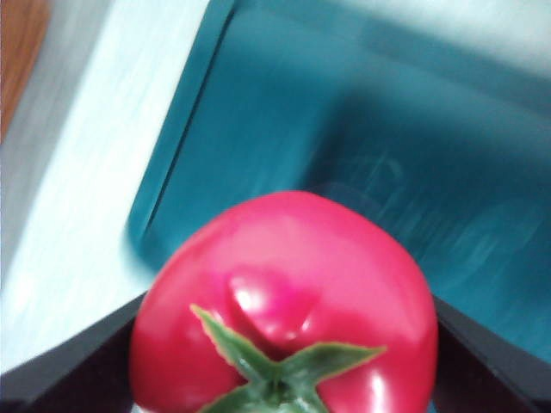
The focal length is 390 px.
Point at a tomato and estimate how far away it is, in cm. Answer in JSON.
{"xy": [291, 270], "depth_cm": 8.5}
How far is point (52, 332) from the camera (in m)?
0.221
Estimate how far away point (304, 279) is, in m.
0.085
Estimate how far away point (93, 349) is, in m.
0.085
